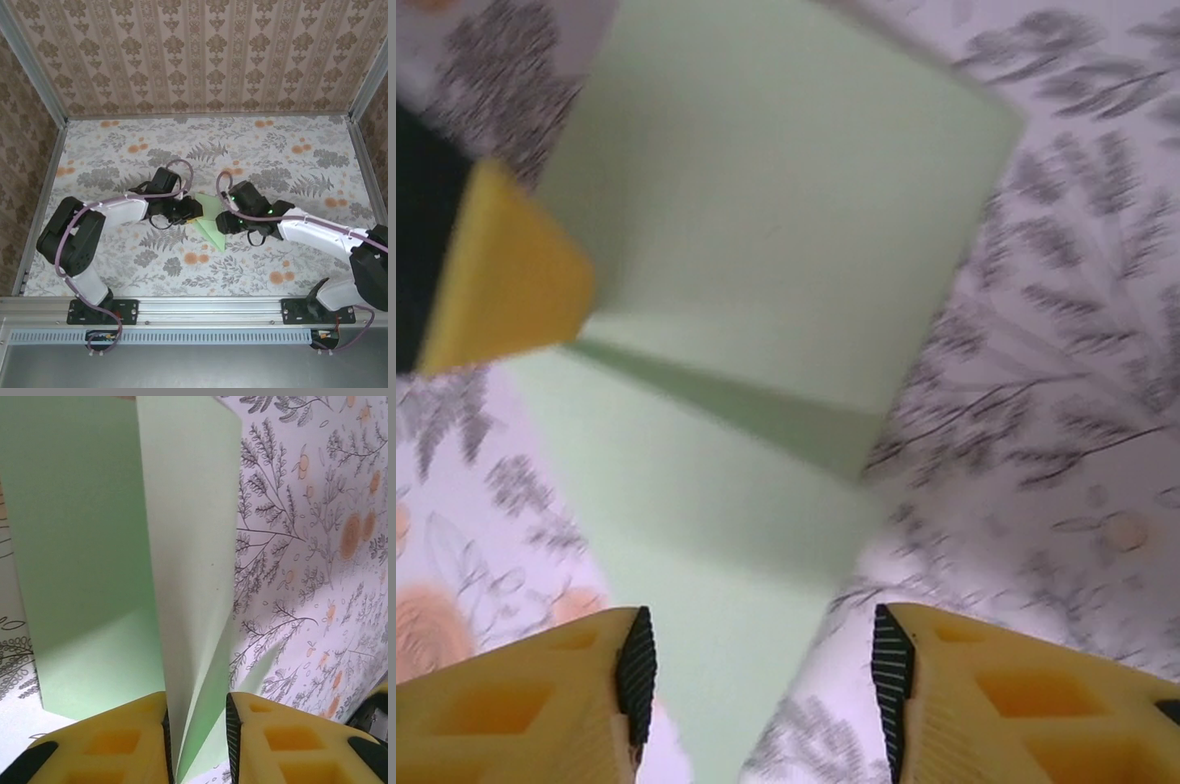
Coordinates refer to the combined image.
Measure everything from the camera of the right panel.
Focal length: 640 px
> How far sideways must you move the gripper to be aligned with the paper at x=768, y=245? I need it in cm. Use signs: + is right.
0.3
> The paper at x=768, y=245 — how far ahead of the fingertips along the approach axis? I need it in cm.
11.5
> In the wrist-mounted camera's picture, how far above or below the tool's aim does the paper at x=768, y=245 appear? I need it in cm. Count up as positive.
3.2
